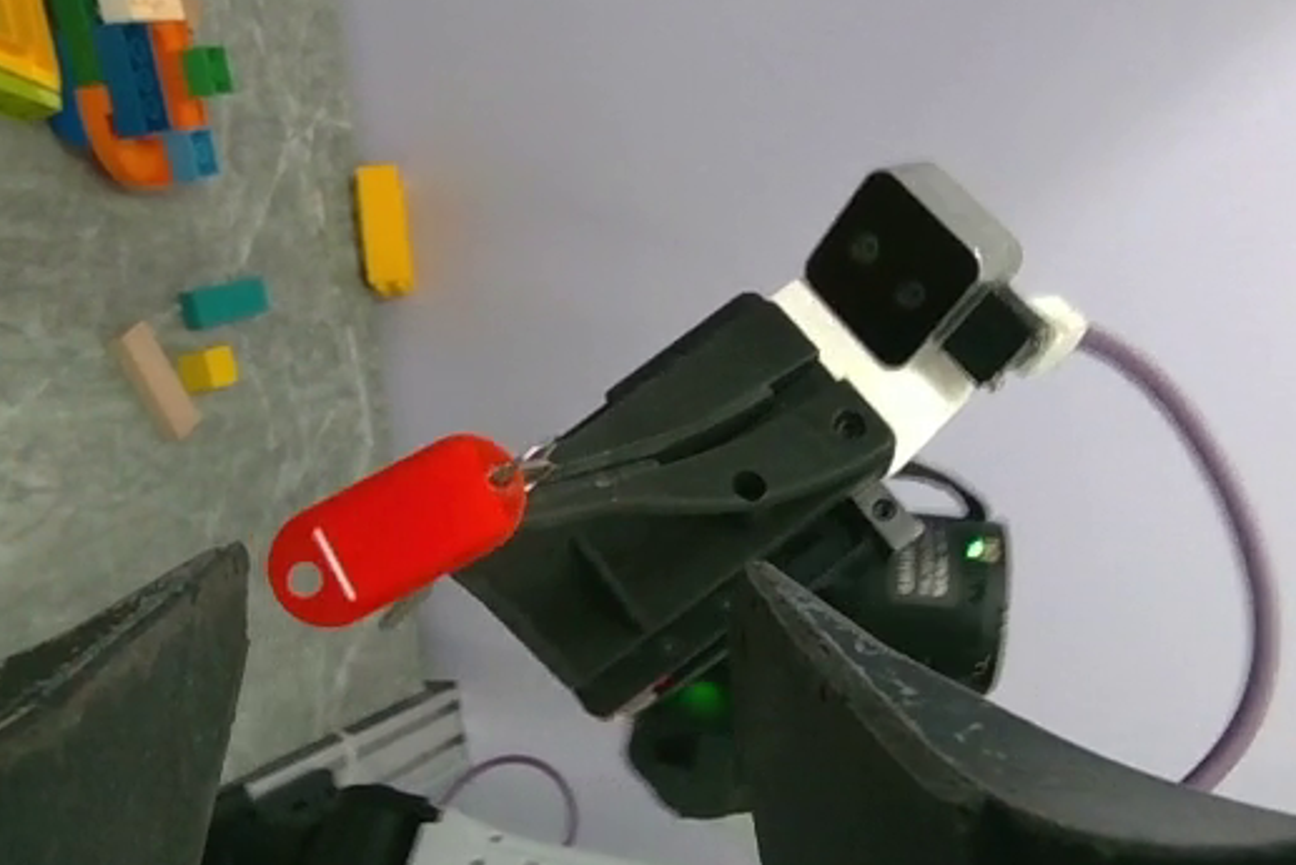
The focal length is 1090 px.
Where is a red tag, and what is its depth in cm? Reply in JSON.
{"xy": [412, 522], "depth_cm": 18.4}
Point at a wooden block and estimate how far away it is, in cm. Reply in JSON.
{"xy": [146, 367], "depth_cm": 66.7}
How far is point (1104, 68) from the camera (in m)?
0.72
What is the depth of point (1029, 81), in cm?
74.1
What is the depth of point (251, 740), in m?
0.73
